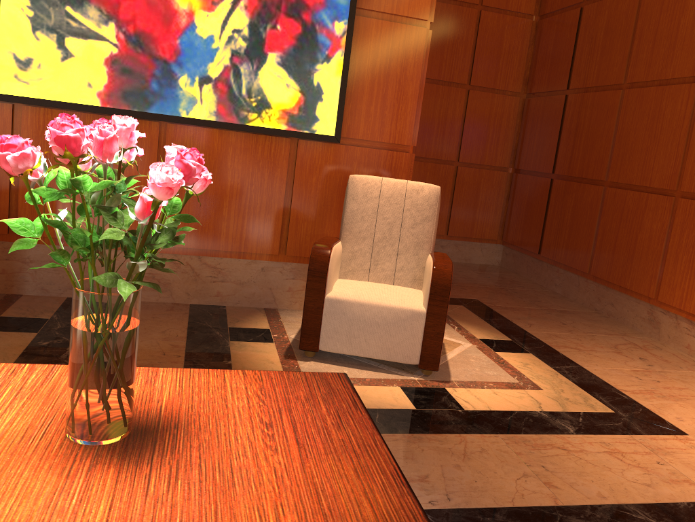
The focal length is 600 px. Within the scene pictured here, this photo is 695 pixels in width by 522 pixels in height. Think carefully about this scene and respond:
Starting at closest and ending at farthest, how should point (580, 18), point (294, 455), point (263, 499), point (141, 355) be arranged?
point (263, 499), point (294, 455), point (141, 355), point (580, 18)

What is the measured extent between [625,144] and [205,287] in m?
3.46

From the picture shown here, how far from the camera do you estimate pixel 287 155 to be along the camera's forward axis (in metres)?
3.80

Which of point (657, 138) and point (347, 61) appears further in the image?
point (657, 138)

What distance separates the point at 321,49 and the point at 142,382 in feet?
9.00

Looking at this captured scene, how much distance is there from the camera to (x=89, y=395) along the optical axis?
42.3 inches

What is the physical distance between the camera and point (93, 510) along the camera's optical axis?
92 centimetres

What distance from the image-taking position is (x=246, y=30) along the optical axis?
356 cm

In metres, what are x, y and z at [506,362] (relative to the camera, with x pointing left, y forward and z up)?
(-0.92, 3.49, -0.73)

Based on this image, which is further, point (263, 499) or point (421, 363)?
point (421, 363)

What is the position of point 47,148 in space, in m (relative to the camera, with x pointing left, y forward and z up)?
(1.74, 3.49, 0.51)

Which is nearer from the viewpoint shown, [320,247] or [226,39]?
[320,247]

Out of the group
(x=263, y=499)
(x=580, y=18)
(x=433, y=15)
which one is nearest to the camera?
(x=263, y=499)

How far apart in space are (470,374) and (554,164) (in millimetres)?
3302

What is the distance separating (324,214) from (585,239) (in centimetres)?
259

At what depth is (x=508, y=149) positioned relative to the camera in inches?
256

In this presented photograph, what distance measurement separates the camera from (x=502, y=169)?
21.5ft

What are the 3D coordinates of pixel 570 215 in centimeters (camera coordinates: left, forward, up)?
(-203, 548, 19)

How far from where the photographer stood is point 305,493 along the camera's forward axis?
3.38ft

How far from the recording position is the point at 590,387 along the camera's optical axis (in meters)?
3.26

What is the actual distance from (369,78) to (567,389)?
2186 millimetres

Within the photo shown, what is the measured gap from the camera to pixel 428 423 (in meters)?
2.58

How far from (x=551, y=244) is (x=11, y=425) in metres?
5.29
